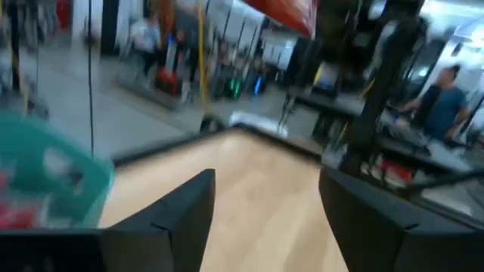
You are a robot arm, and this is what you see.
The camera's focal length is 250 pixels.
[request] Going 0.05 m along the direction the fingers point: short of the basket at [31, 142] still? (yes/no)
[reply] Yes.
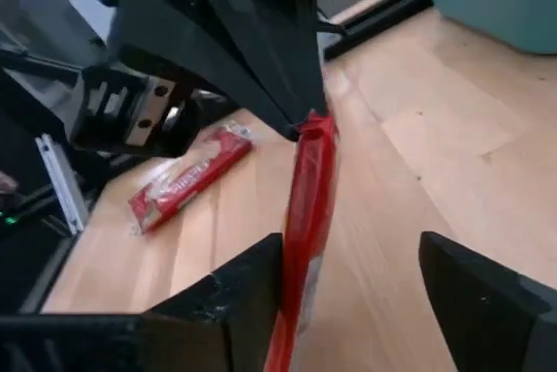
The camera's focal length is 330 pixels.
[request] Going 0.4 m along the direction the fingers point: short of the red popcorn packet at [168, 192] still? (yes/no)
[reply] No.
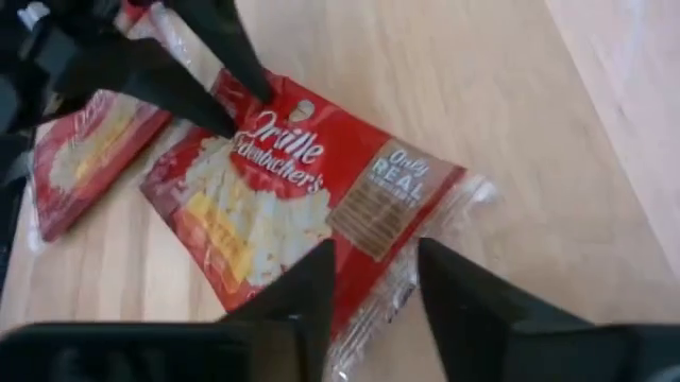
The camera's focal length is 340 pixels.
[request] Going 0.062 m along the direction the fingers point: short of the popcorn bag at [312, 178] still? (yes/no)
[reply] No.
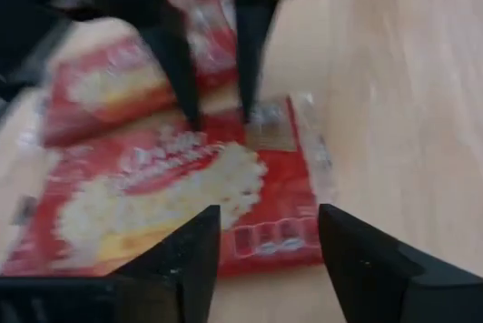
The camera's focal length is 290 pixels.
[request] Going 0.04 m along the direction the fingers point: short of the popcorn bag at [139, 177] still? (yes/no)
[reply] Yes.
